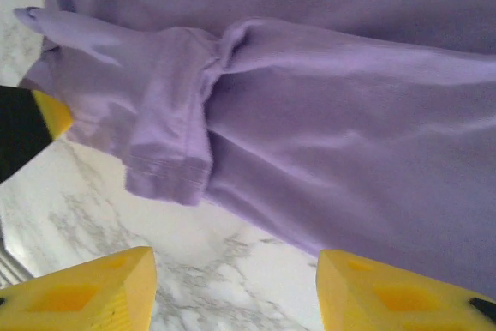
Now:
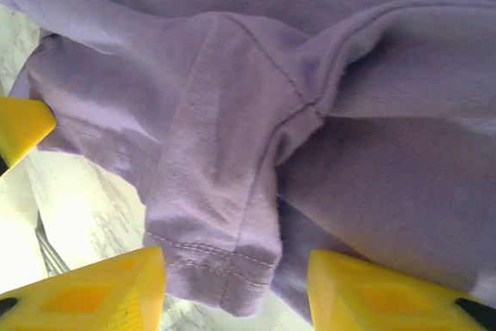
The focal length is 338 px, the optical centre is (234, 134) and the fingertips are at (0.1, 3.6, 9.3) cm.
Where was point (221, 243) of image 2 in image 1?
[175, 158]
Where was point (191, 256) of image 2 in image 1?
[157, 169]
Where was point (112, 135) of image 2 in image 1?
[107, 124]
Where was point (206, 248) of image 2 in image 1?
[166, 163]
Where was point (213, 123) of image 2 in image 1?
[171, 76]
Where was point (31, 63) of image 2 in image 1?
[33, 71]
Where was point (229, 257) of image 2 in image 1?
[180, 169]
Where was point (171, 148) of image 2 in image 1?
[148, 93]
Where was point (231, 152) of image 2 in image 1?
[181, 89]
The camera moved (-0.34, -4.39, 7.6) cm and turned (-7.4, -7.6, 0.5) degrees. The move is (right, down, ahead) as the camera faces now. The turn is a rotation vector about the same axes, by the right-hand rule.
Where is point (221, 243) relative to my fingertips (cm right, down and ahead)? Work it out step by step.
In image 1: (175, 158)
Lens distortion: small
With the camera's turn undone = (175, 158) rotated by (7.4, 7.6, -0.5) degrees = (221, 115)
Shift in y = 115 - 243 = -128 px
Pixels from centre = 115 - 134 = -19 px
Depth = (focal length * move down - pixels from centre * move ahead) / shift = (338 * (-4.39) - (-19) * 7.6) / (-128) = (-1483.82 - (-144.4)) / (-128) = -1339.42 / (-128) = 10.5 cm
Right of the camera = (x - centre x) * depth / focal length = (221 - 234) * 10.5 / 338 = -0.4 cm
Down from the camera = (y - centre y) * depth / focal length = (243 - 134) * 10.5 / 338 = 3.4 cm
Offset = (right, down, depth) - fingertips = (-0.4, 3.4, 10.5) - (0.1, 3.6, 9.3) = (-0.5, -0.2, 1.2) cm
Between the fingers? maybe
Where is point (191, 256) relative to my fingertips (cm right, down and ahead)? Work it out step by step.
In image 1: (157, 169)
Lens distortion: small
With the camera's turn undone = (157, 169) rotated by (7.4, 7.6, -0.5) degrees = (203, 125)
Shift in y = 125 - 256 = -131 px
Pixels from centre = 125 - 134 = -9 px
Depth = (focal length * move down - pixels from centre * move ahead) / shift = (338 * (-4.39) - (-9) * 7.6) / (-131) = (-1483.82 - (-68.4)) / (-131) = -1415.42 / (-131) = 10.8 cm
Right of the camera = (x - centre x) * depth / focal length = (191 - 234) * 10.8 / 338 = -1.4 cm
Down from the camera = (y - centre y) * depth / focal length = (256 - 134) * 10.8 / 338 = 3.9 cm
Offset = (right, down, depth) - fingertips = (-1.4, 3.9, 10.8) - (0.1, 3.6, 9.3) = (-1.5, 0.3, 1.5) cm
Between the fingers? maybe
